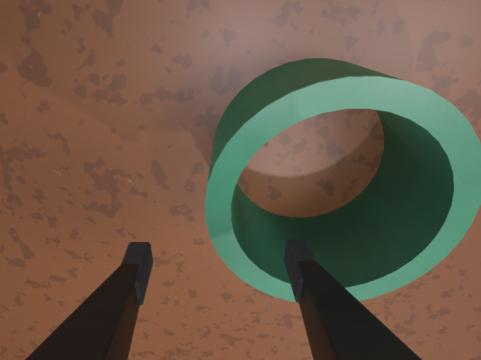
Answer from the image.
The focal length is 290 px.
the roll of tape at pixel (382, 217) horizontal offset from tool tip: Right 7.6 centimetres.
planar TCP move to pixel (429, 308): Right 13.9 centimetres and down 9.1 centimetres.
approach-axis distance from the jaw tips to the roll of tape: 2.3 centimetres.
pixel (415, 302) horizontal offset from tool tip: Right 12.9 centimetres.
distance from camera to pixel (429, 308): 18.7 centimetres.
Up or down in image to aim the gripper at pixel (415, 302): Down.
